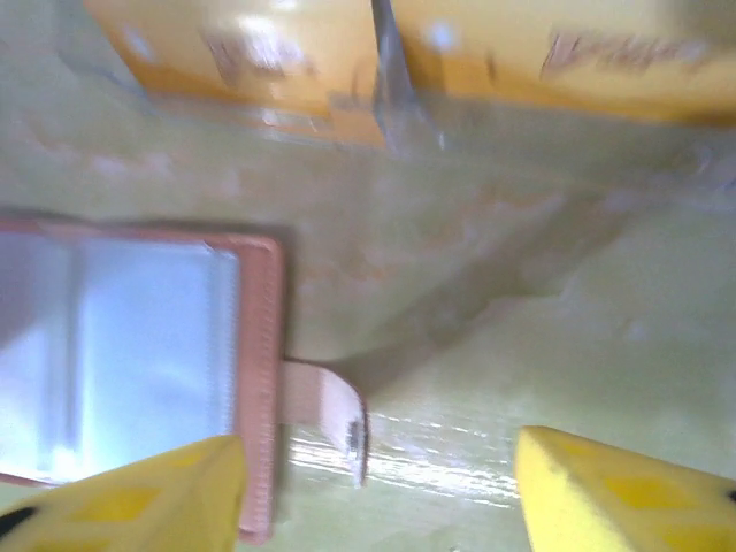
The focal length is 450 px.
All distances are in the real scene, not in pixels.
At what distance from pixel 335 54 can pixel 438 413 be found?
0.107 meters

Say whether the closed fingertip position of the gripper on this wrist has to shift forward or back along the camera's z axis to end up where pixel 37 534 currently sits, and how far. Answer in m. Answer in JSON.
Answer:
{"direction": "back", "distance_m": 0.034}

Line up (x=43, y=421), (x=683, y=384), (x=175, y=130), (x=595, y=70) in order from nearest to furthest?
(x=595, y=70) → (x=683, y=384) → (x=175, y=130) → (x=43, y=421)

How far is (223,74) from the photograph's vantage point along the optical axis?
129 millimetres

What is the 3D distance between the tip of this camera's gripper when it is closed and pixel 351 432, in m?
0.058

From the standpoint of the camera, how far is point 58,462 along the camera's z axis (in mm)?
181

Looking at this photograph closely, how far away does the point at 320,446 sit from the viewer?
0.152 meters

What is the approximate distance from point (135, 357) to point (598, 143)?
0.566 feet

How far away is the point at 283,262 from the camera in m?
0.151

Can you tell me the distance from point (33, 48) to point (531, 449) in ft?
0.722

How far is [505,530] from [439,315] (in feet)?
0.229

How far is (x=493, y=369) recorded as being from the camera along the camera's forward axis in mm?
135

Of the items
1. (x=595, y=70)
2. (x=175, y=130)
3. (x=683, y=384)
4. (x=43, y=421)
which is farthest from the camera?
(x=43, y=421)

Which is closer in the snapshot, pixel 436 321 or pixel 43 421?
pixel 436 321

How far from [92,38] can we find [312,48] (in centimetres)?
10.9

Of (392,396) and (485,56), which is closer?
(485,56)

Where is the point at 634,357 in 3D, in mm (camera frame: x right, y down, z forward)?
(74, 23, 125)

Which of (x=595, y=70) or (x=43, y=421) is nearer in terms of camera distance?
(x=595, y=70)

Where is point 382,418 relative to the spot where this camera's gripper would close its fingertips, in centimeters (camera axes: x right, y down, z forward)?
(0.2, 0.9, 5.2)

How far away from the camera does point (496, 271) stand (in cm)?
13.3

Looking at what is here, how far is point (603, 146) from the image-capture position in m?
0.124

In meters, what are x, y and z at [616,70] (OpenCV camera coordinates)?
(0.056, -0.047, 0.100)

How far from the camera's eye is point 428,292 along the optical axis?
0.456ft

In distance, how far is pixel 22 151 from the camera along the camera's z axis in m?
0.177

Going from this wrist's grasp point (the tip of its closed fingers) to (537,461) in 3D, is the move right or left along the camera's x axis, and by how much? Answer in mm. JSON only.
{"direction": "right", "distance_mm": 29}

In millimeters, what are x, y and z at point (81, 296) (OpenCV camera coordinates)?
(-113, 8, 173)

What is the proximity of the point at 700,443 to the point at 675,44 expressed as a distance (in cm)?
10.3
